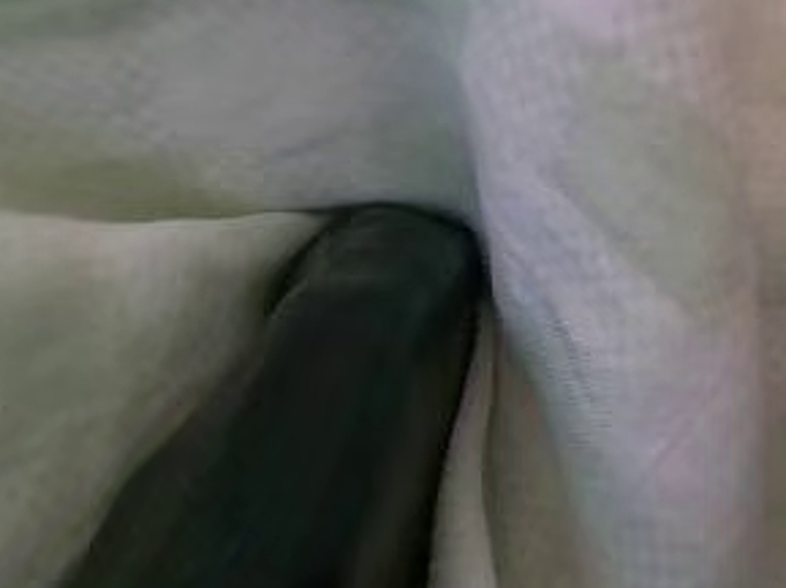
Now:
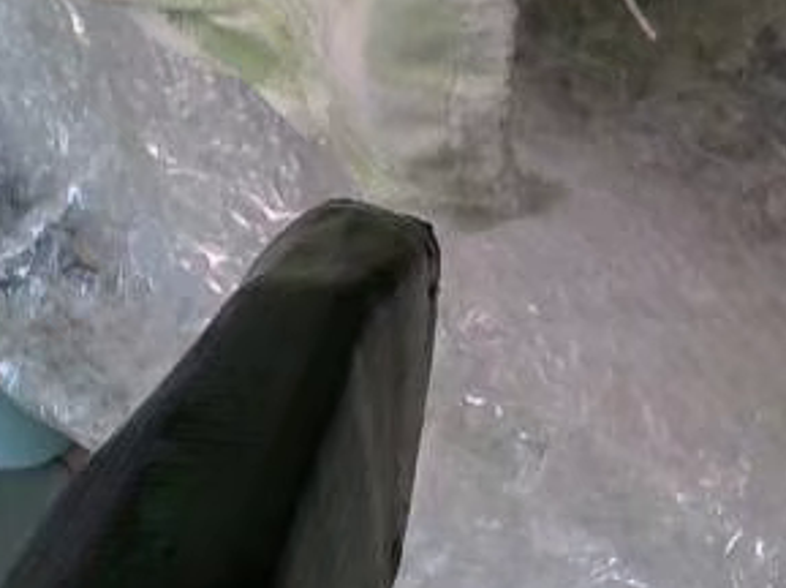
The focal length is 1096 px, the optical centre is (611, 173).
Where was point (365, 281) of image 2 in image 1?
on the gripper
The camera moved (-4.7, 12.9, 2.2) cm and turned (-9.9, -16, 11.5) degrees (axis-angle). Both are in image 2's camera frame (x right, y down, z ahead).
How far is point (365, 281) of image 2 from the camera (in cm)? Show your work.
In image 1: it moves with the camera, so can't triangulate
Depth ≈ 8.4 cm
